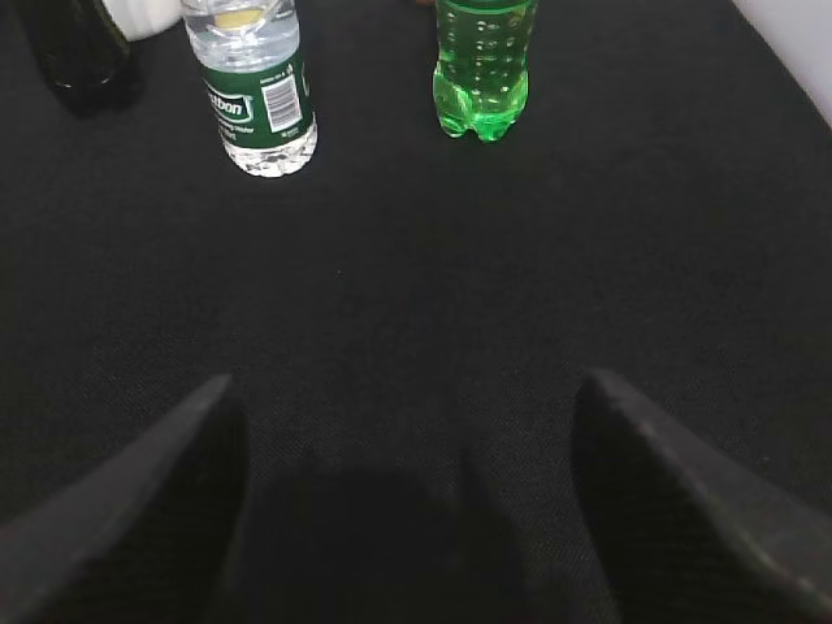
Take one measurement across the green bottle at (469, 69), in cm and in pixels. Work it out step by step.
True span ≈ 5.6 cm
Endpoints: (435, 68), (528, 72)
Span in pixels = √((528 − 435)² + (72 − 68)²) = 93 px
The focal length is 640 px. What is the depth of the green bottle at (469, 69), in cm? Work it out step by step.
Distance from the camera = focal length × true span ÷ span in pixels = 640 × 5.6 ÷ 93 = 38.5 cm
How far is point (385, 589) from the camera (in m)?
0.24
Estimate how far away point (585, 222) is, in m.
0.35
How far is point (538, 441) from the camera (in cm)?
27.5
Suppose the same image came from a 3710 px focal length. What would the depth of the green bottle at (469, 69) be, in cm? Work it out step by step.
Distance from the camera = focal length × true span ÷ span in pixels = 3710 × 5.6 ÷ 93 = 223.4 cm
